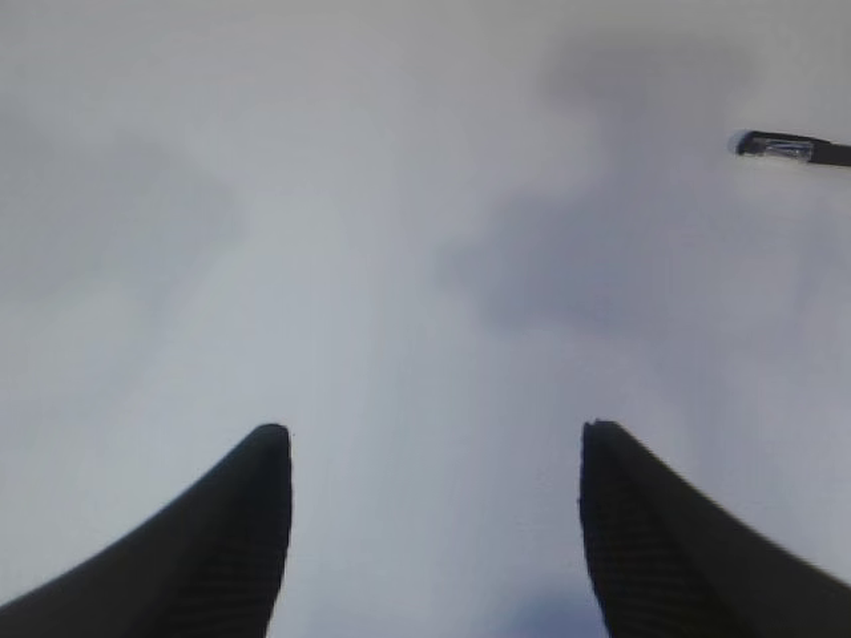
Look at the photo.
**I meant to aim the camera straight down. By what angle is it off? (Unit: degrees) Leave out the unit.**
7

